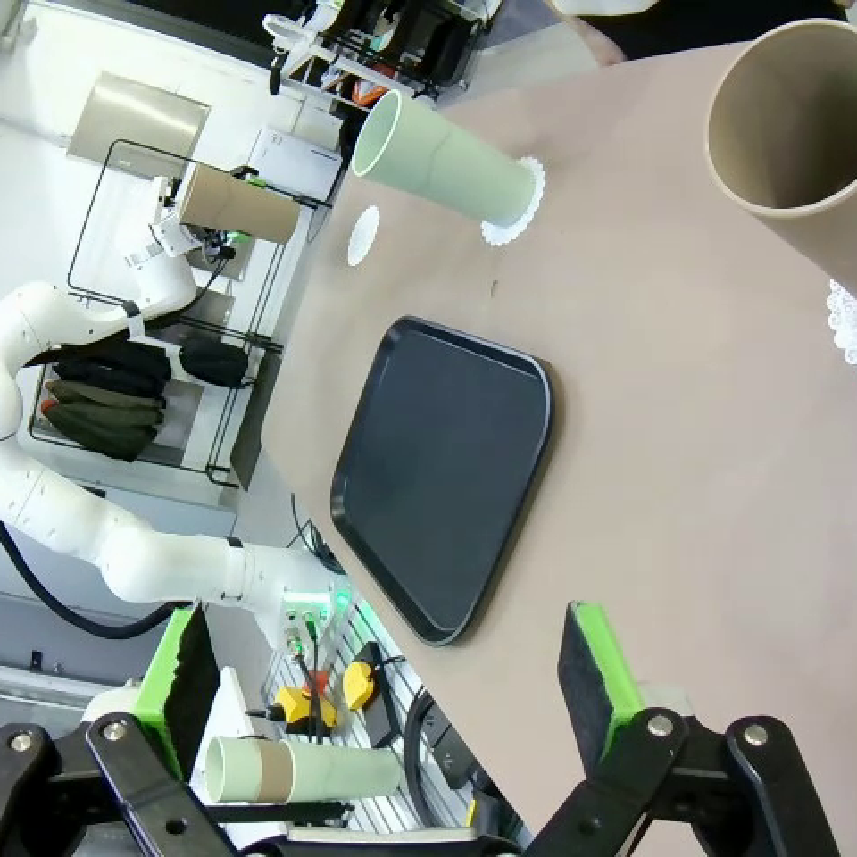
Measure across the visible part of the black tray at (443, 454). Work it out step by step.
Real size ≈ 26.5 cm
Edges: (391, 601), (482, 341)
Size in the image = √((482 − 391)² + (601 − 341)²) = 275 px
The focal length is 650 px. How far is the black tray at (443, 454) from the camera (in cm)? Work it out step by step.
Depth = focal length × real size / size in the image = 650 × 26.5 / 275 = 62.6 cm
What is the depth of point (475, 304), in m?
0.62
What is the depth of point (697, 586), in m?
0.34
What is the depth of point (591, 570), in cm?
42.0
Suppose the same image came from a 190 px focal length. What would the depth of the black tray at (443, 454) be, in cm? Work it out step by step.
Depth = focal length × real size / size in the image = 190 × 26.5 / 275 = 18.3 cm
